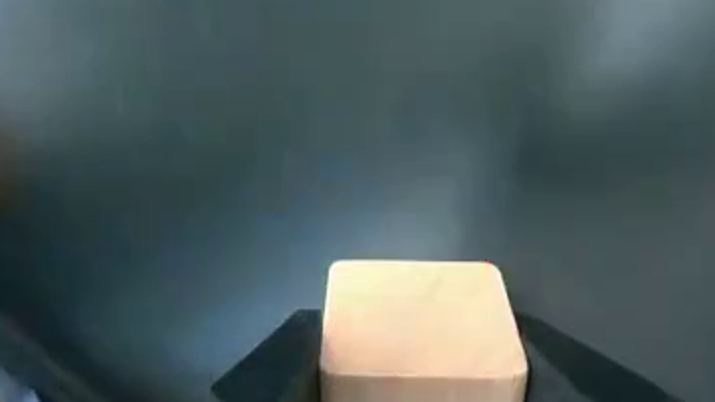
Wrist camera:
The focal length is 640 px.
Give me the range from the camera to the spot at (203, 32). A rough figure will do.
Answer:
216 mm
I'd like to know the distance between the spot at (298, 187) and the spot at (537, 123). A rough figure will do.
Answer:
81 mm
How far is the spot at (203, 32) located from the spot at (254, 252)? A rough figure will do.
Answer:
78 mm
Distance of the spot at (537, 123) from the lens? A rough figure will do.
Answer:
198 mm
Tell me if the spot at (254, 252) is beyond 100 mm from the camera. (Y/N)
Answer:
Y
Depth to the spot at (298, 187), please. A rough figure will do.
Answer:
221 mm
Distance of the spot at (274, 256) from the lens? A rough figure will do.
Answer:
230 mm
